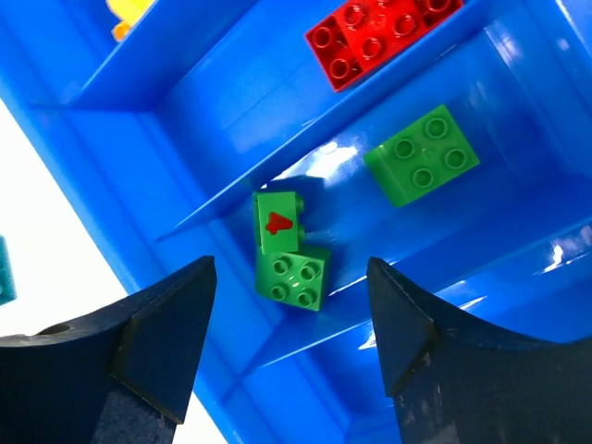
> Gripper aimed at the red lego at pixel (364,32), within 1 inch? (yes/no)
no
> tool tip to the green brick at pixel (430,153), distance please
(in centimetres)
8.1 centimetres
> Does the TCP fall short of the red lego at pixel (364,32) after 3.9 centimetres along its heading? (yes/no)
yes
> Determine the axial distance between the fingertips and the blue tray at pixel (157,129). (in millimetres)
110 millimetres
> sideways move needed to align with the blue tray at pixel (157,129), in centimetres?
left 8.8 centimetres
